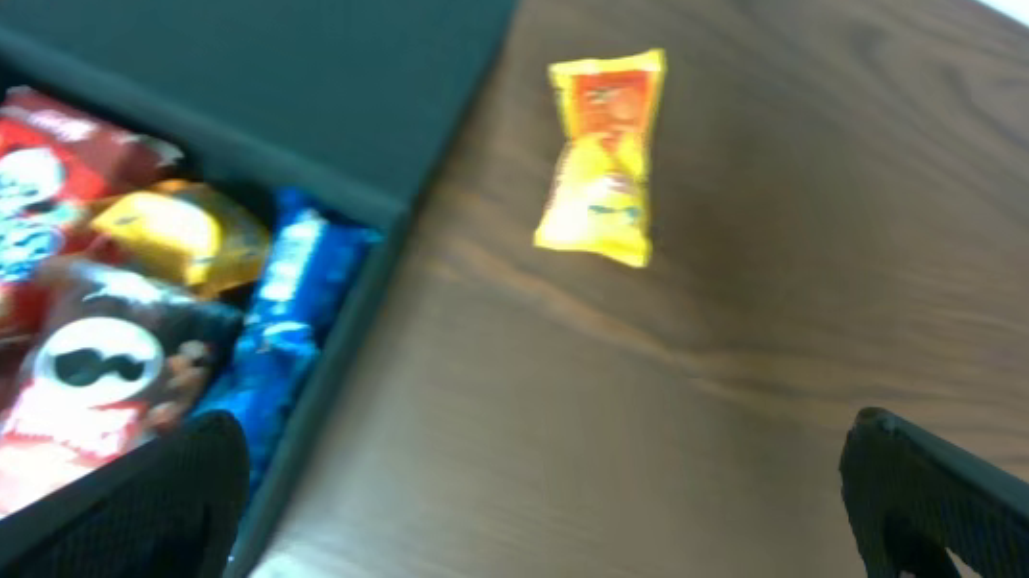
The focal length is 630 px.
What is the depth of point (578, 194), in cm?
35.4
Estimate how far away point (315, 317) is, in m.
0.293
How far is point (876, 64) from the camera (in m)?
0.437
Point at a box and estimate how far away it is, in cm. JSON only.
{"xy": [269, 24], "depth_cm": 31.0}
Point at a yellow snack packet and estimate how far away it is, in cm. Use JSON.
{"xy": [594, 221], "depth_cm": 35.6}
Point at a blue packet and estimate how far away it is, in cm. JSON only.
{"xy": [321, 248], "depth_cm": 30.0}
